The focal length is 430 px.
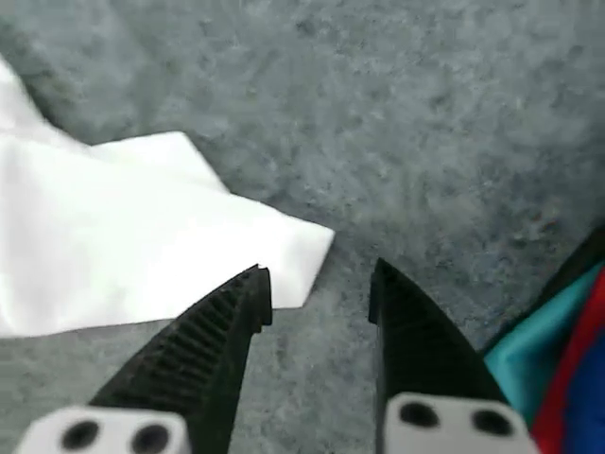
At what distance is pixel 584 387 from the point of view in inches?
4.47

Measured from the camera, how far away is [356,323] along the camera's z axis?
160 millimetres

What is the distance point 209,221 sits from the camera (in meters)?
0.144

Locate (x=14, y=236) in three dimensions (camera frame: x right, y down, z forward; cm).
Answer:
(-8.6, 0.5, 13.1)

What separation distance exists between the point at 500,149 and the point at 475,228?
2.7 cm

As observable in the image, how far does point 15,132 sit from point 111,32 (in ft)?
0.130

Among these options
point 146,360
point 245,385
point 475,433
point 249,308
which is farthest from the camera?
point 245,385

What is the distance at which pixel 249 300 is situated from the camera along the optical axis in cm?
11.8

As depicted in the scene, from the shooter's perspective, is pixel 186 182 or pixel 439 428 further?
pixel 186 182

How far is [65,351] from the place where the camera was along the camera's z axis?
0.542 ft

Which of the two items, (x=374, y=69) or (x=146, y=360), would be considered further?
(x=374, y=69)

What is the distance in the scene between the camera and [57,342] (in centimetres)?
16.4

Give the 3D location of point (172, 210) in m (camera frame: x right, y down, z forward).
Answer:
(-0.041, -0.004, 0.141)

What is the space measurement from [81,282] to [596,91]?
6.86 inches

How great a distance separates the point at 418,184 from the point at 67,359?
14.7cm

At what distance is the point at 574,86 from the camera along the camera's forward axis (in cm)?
13.1

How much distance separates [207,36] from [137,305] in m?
0.093

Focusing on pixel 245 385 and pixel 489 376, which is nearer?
pixel 489 376

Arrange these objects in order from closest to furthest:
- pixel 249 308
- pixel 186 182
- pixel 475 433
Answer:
pixel 475 433 < pixel 249 308 < pixel 186 182

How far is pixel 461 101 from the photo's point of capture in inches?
5.23

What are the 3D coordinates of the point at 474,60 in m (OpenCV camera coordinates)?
(0.053, -0.048, 0.129)

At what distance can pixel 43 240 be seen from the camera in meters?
0.134

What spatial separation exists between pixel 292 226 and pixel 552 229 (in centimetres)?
8.9
